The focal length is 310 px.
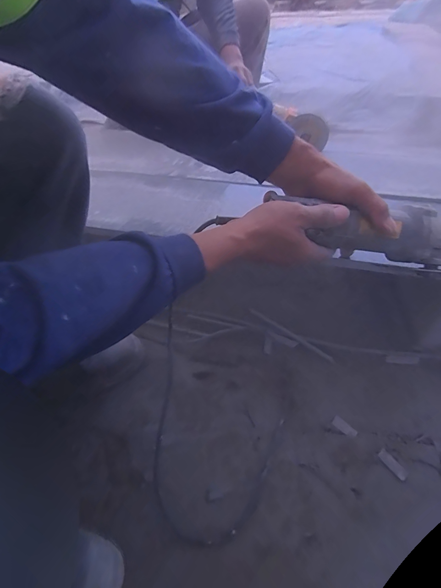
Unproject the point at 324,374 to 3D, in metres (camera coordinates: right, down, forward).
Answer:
(0.198, 0.153, 0.587)

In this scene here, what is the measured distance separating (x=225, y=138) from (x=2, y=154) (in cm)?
22.5

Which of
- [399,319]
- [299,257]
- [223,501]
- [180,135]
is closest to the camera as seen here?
[180,135]

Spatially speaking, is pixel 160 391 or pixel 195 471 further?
pixel 160 391

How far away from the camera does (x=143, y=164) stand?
74.1cm

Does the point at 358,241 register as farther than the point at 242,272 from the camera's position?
No

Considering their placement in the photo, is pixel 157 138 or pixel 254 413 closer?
pixel 157 138

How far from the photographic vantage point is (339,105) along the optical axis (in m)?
1.66

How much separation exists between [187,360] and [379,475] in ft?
1.23

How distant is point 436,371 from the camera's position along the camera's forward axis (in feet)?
1.88

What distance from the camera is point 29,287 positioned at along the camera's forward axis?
24.6cm

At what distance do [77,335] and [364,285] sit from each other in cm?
64.6

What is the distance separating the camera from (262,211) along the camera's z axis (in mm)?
349

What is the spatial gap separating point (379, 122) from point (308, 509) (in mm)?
1654

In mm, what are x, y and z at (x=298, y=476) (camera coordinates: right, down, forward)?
(120, 279, 474)

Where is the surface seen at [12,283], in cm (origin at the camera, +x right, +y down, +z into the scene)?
(-16.4, -0.8, 24.3)

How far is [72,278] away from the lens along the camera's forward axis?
0.867 feet

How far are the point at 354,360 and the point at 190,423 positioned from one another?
0.34 metres

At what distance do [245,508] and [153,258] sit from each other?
15.35 inches

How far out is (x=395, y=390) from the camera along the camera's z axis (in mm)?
559

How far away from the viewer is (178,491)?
45.2cm

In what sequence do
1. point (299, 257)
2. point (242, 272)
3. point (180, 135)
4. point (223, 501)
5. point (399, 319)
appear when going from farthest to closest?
point (242, 272)
point (399, 319)
point (223, 501)
point (299, 257)
point (180, 135)

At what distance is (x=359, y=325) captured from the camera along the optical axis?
2.267 feet
